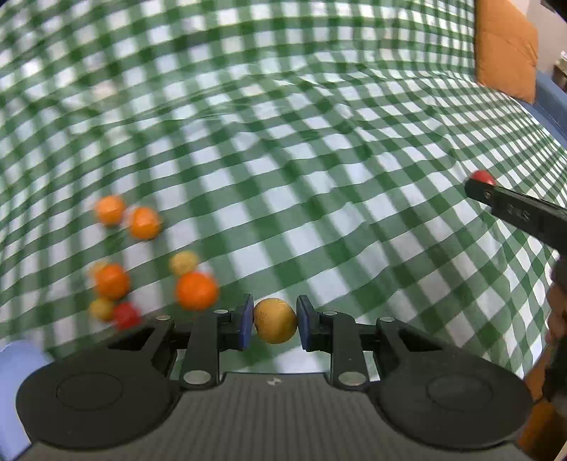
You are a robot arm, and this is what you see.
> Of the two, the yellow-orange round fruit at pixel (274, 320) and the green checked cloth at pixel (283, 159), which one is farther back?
green checked cloth
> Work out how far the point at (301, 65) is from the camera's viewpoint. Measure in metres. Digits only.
0.434
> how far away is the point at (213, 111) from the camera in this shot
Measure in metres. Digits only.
0.378
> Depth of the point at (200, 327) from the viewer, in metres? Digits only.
0.087
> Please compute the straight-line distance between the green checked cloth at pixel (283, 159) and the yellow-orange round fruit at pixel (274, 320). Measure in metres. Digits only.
0.249
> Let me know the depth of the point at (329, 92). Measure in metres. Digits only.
0.398
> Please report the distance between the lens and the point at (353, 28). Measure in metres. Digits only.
0.406
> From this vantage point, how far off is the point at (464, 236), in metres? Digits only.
0.274
